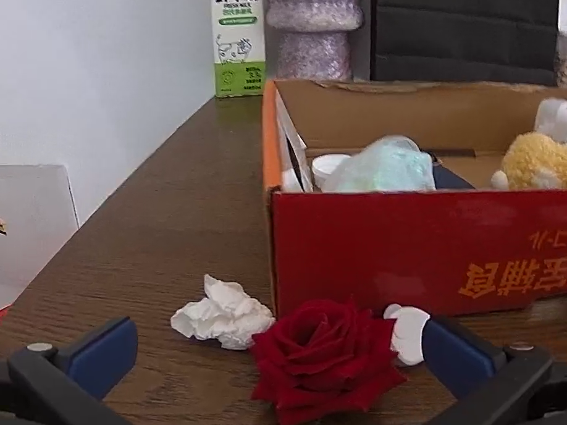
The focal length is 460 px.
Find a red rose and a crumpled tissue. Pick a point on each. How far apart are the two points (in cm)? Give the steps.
Red rose: at (325, 364), depth ≈ 15.5 cm
Crumpled tissue: at (223, 318), depth ≈ 19.9 cm
Gap across the image ≈ 4.1 cm
Depth gap = 19.9 - 15.5 = 4.4 cm
Total distance = sqrt(gap across the image^2 + depth gap^2) = sqrt(4.1^2 + 4.4^2) = 6.0 cm
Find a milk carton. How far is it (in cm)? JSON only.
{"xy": [238, 15], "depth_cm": 58.8}
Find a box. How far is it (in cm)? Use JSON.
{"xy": [470, 250], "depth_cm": 19.1}
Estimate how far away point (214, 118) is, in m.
0.545
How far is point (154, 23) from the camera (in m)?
0.703
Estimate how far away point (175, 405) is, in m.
0.173
